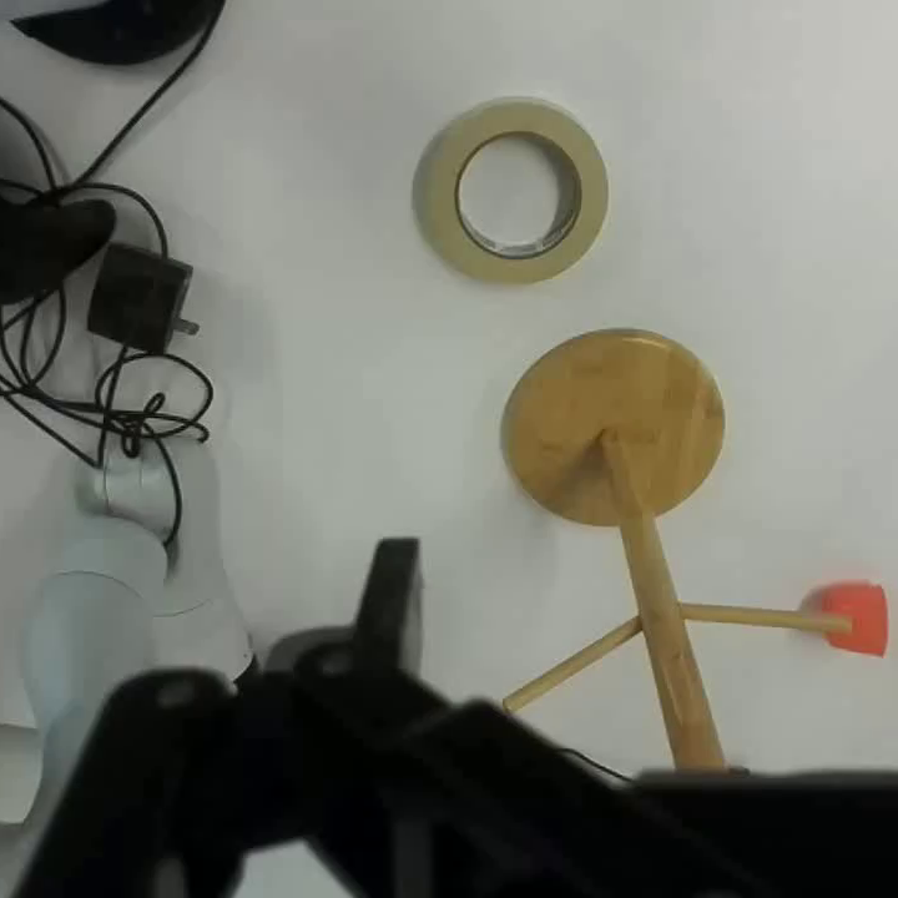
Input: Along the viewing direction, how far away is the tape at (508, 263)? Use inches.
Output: Around 24.4 inches
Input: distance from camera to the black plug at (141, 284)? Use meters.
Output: Around 0.593 meters
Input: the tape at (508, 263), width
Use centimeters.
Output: Around 12.5 centimeters
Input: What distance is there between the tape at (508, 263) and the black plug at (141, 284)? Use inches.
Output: Around 9.5 inches
